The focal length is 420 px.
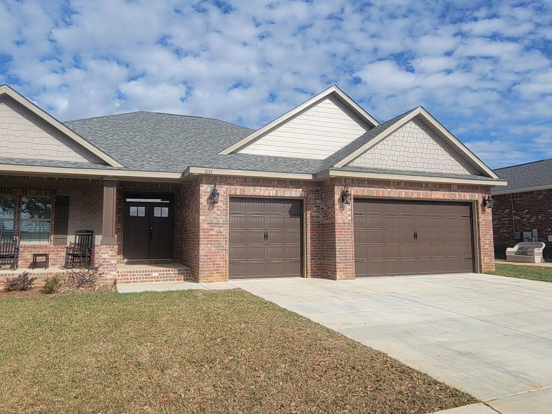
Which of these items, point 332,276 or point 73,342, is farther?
point 332,276

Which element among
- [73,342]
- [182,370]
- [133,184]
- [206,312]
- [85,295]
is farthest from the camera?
[133,184]

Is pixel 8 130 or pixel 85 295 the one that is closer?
pixel 85 295

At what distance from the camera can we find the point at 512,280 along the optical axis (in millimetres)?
11589

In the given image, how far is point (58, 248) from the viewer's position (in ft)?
40.5

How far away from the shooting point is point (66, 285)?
940 centimetres

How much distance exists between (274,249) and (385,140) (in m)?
4.72

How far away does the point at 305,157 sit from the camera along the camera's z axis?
13344 millimetres

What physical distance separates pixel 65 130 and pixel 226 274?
5.63 meters

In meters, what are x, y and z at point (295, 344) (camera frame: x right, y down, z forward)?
(0.24, 1.67, 5.07)

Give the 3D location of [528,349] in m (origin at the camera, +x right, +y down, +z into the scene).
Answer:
(3.08, 1.73, 5.10)

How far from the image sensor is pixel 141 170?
1109 cm

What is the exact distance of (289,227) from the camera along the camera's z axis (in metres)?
11.9

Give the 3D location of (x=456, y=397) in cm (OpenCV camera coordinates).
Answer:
(156, 166, 363)

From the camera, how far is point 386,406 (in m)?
3.47

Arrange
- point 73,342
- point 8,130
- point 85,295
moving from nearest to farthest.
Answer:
point 73,342 < point 85,295 < point 8,130

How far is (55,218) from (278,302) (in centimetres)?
815

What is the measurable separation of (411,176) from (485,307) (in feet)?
17.3

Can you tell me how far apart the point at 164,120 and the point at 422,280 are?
1183 centimetres

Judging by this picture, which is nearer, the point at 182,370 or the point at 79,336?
the point at 182,370

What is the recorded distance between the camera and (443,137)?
13.3m

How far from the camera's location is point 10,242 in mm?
11706

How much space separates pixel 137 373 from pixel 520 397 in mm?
3558
